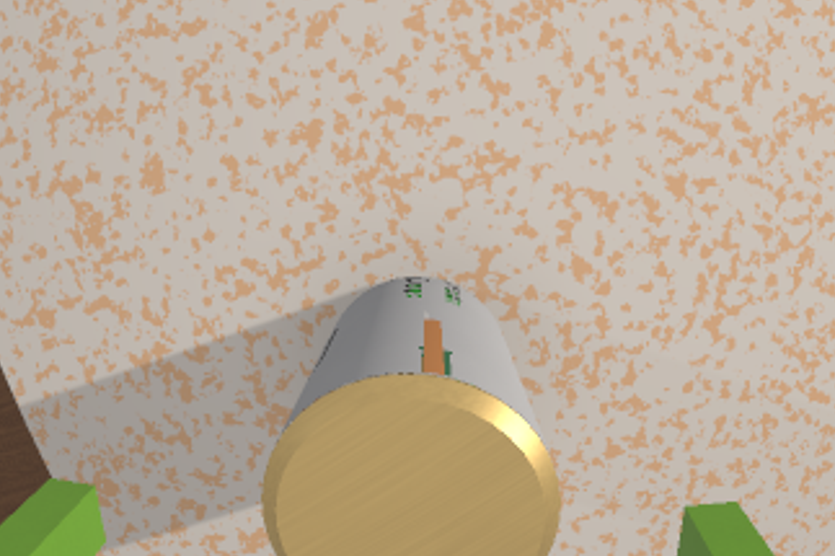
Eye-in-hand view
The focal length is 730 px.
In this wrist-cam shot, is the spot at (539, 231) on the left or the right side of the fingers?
Going by the photo, right.

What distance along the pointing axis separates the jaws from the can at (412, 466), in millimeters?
43 mm.

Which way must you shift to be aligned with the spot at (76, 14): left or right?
It's left for the spot at (76, 14).

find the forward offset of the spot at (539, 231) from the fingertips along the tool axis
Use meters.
Roughly 0.168 m ahead of the tips.

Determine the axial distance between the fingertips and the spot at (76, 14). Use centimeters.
About 16.5 cm along the axis.

